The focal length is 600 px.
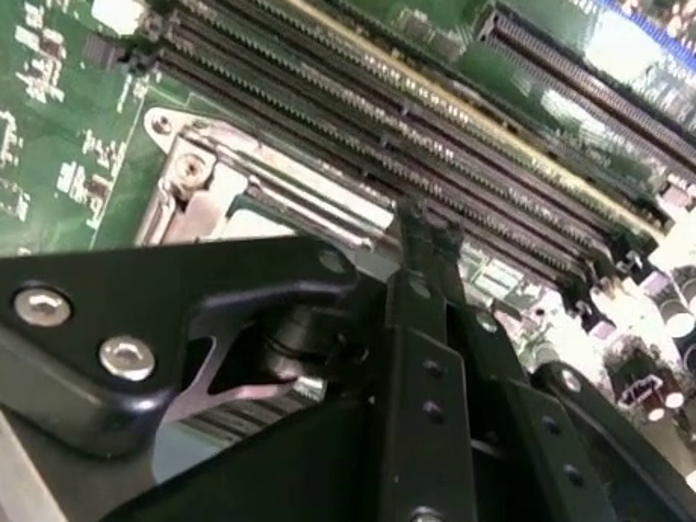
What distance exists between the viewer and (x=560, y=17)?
0.463 feet

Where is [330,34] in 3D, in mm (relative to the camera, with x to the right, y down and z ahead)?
(-4, -55, 148)

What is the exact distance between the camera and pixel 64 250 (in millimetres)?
195

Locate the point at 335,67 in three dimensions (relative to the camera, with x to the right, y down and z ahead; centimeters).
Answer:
(-0.3, -4.8, 15.0)

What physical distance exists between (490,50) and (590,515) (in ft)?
0.365

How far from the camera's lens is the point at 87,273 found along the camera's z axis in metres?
0.082

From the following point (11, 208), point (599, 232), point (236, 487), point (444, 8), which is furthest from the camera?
point (11, 208)

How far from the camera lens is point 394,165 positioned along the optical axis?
16.5cm

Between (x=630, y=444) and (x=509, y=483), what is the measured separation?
31 mm

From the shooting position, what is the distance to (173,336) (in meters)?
0.079

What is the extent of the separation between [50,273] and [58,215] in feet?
0.394

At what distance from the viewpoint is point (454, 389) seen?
0.289 feet

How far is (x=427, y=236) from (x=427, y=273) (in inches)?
0.75

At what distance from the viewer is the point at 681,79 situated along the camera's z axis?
0.477ft

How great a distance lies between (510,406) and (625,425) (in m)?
0.031

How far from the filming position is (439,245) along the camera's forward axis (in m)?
0.147

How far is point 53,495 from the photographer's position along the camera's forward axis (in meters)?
0.065

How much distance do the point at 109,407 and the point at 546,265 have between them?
138 millimetres

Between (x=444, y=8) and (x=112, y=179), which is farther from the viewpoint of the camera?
(x=112, y=179)

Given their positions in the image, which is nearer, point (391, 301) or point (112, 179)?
point (391, 301)

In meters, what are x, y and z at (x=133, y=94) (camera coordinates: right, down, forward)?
(-0.057, -0.044, 0.163)

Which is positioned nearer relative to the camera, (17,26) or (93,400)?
(93,400)

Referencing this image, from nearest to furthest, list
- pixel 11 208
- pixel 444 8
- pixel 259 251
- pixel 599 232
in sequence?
pixel 259 251, pixel 444 8, pixel 599 232, pixel 11 208
